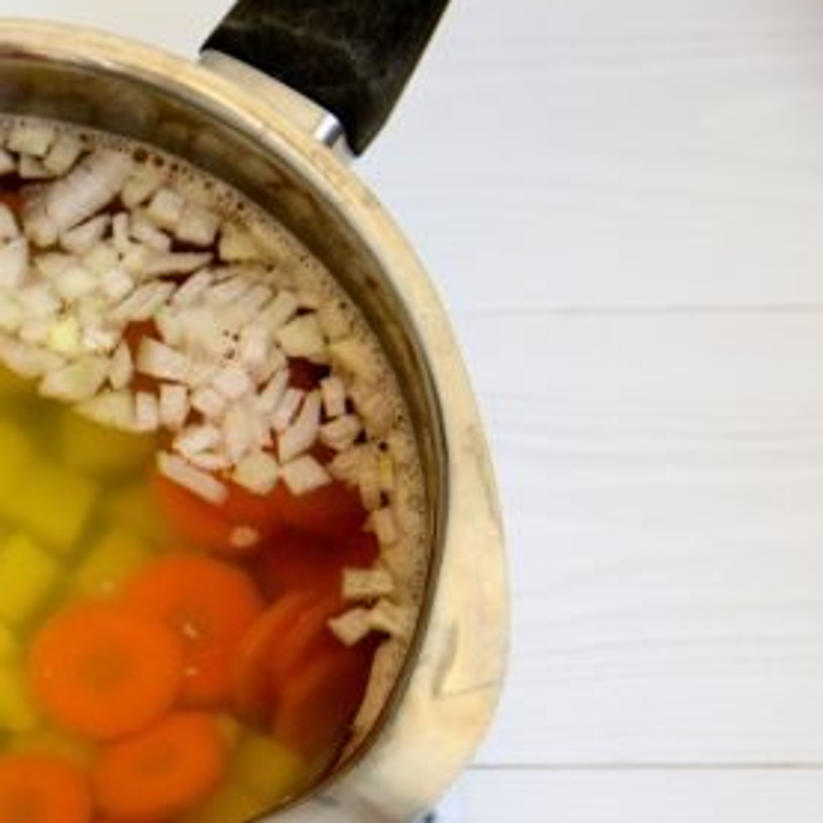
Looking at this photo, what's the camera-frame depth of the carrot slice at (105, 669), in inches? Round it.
22 inches

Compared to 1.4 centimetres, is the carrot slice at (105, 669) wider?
Yep

